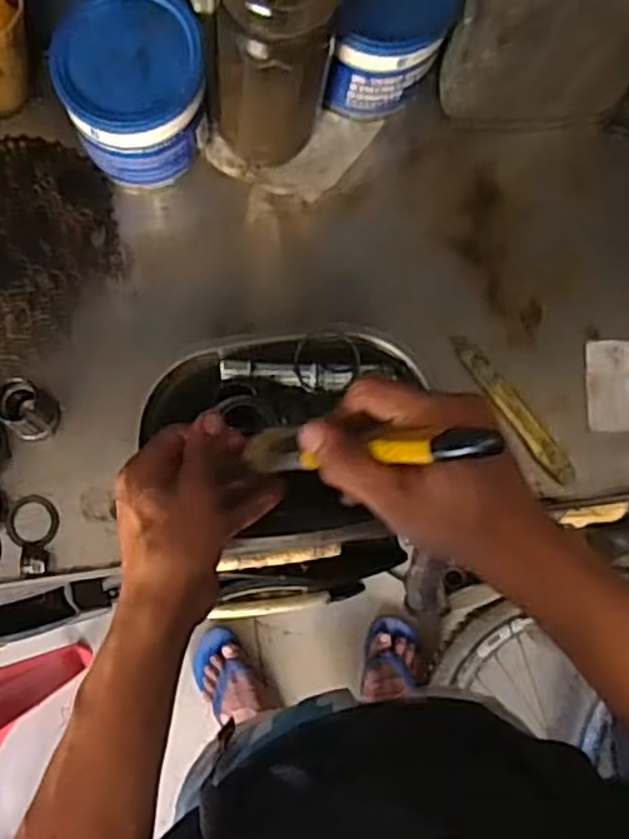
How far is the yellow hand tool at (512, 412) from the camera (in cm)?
57.8
